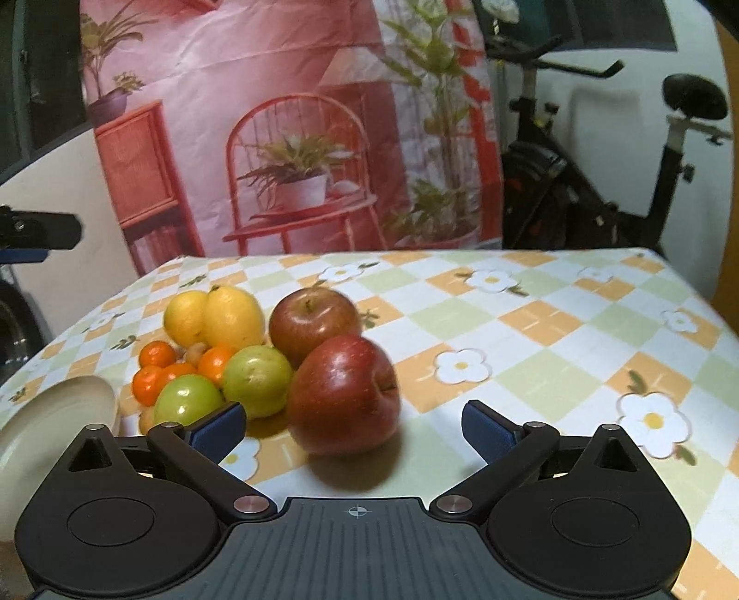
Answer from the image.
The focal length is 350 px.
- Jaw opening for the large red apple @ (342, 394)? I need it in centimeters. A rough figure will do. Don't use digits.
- Five centimetres.
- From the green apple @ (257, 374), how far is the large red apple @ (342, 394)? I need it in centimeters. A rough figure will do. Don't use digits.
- Seven centimetres.
